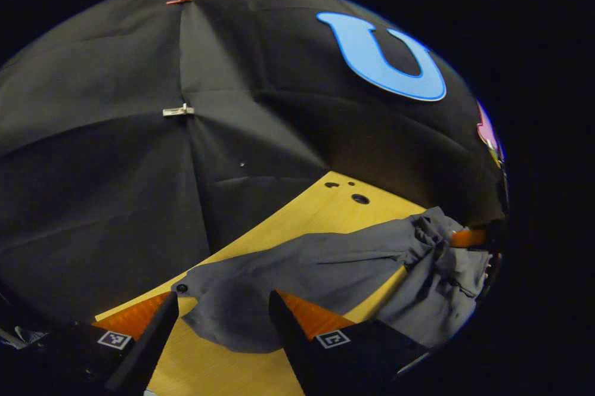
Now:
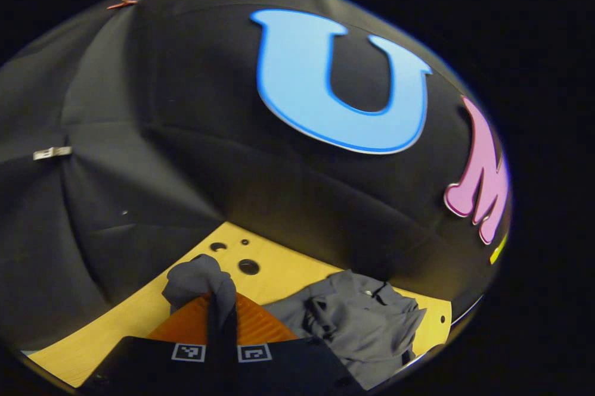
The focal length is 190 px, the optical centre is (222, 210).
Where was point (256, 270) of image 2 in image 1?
[367, 201]
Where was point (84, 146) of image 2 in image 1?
[204, 109]
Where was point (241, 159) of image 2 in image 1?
[344, 111]
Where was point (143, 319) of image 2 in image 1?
[291, 232]
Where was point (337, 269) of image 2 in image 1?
[423, 209]
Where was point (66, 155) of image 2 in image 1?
[191, 114]
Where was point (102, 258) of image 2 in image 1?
[217, 210]
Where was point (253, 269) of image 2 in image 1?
[364, 201]
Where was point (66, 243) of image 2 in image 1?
[185, 192]
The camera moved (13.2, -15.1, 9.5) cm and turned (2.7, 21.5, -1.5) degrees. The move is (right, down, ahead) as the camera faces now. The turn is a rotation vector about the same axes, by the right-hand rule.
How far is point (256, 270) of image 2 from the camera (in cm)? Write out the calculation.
Same point in image 1: (367, 201)
Lens distortion: too large to triangulate
Depth ≈ 42.0 cm
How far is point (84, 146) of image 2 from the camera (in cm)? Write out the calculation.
Same point in image 1: (204, 109)
Lens distortion: too large to triangulate
Depth ≈ 37.1 cm
